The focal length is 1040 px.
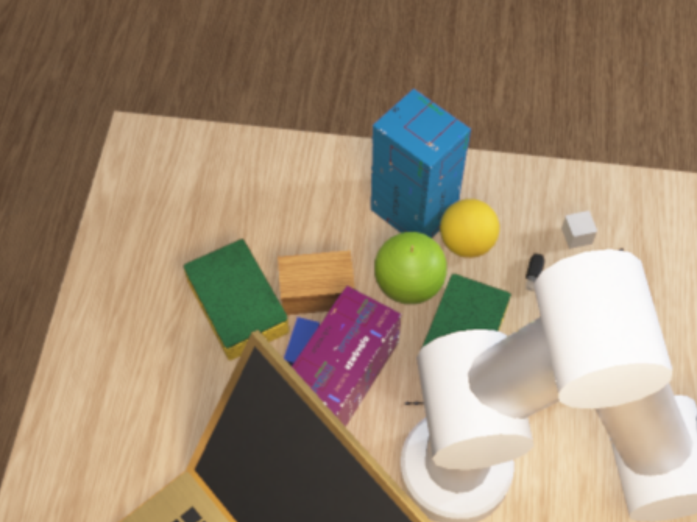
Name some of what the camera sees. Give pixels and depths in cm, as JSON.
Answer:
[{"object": "ball", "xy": [470, 228], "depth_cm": 112.4}, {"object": "block", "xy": [314, 281], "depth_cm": 111.6}, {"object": "cube", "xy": [579, 229], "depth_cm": 116.2}]

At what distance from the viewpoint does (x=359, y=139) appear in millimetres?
1260

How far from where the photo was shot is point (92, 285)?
116.1 centimetres

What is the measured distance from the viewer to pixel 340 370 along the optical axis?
103.0cm

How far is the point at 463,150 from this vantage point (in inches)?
42.84

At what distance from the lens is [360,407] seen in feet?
3.570

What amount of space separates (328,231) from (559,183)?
281 mm

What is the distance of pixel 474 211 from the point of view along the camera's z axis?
112.9 cm

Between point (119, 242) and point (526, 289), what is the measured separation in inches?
18.23

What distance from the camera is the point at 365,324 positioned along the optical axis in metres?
1.055

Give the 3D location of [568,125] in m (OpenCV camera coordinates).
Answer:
(0.455, -0.281, 2.138)

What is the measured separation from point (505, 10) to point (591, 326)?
1671 mm

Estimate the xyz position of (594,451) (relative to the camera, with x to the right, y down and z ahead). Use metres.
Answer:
(0.254, 0.196, 1.063)

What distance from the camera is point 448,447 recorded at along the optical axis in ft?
2.760
